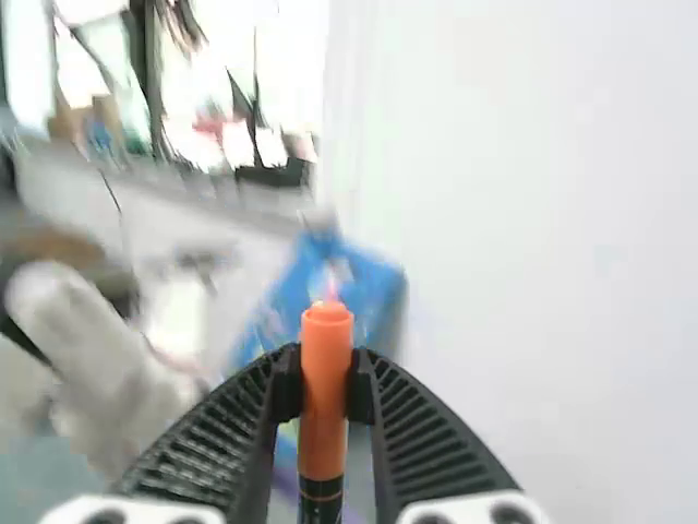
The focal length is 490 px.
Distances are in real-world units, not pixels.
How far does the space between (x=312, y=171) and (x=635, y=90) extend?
1.466ft

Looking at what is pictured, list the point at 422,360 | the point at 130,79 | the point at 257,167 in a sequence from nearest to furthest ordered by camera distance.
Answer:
the point at 422,360, the point at 257,167, the point at 130,79

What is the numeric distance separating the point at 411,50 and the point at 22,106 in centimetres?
207.0

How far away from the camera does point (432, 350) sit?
0.625 meters

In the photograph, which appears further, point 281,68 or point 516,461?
point 281,68

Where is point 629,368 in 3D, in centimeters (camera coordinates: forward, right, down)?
(46.8, 25.5, 10.0)

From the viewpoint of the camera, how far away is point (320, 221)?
72.8 cm

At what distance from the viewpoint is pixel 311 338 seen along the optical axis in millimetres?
120

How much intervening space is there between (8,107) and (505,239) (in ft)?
7.589

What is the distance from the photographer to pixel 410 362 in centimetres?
64.9

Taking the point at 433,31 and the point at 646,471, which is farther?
the point at 433,31

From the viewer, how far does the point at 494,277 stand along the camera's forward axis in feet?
1.844

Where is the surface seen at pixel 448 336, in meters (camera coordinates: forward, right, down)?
(0.607, 0.109, 0.092)

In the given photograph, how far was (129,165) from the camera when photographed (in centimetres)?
127.0

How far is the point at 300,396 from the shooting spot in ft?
0.400

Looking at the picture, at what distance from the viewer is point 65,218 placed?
1.692 metres

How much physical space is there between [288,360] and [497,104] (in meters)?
0.502

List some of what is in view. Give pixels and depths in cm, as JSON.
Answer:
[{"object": "orange marker", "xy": [324, 382], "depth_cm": 12.1}]
